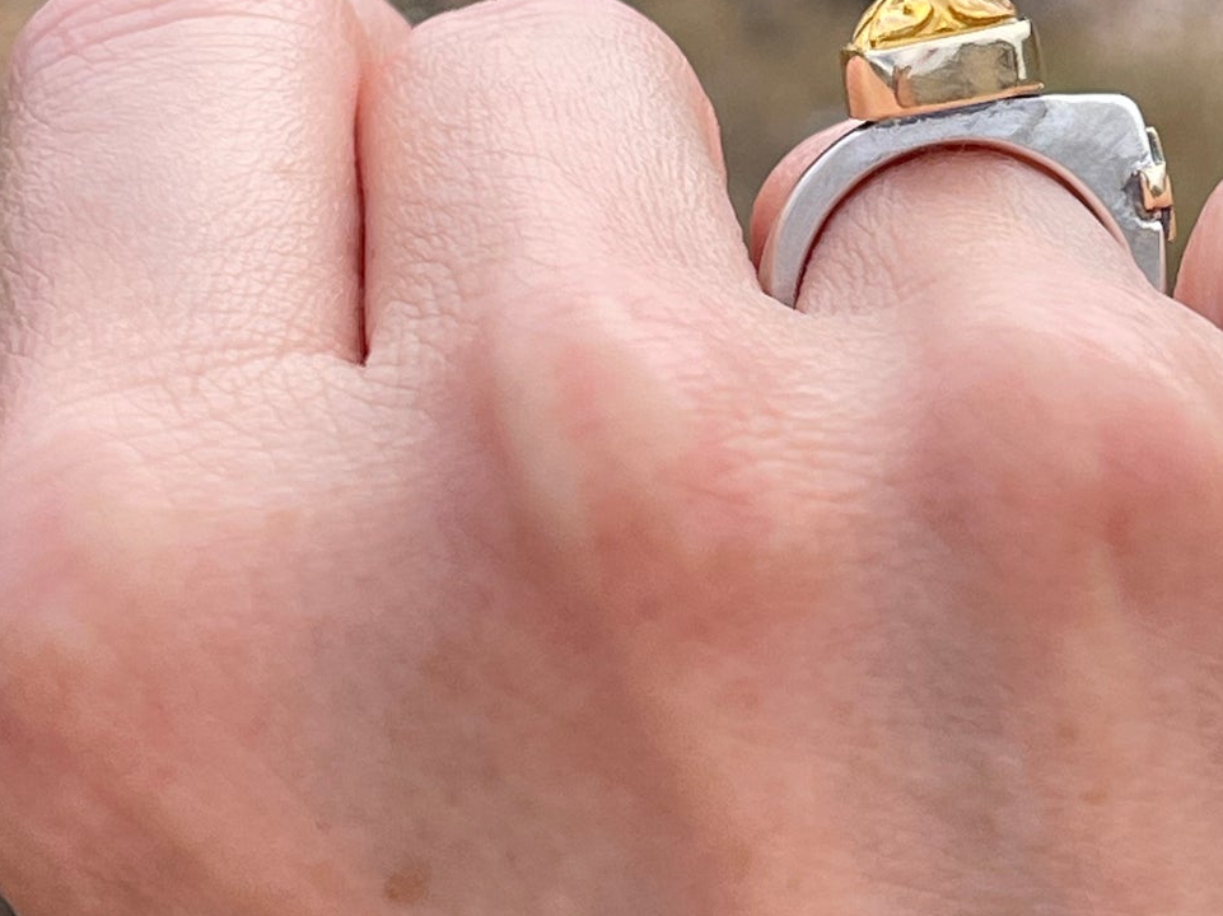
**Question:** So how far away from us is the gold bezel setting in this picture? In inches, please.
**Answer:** 5.5 in.

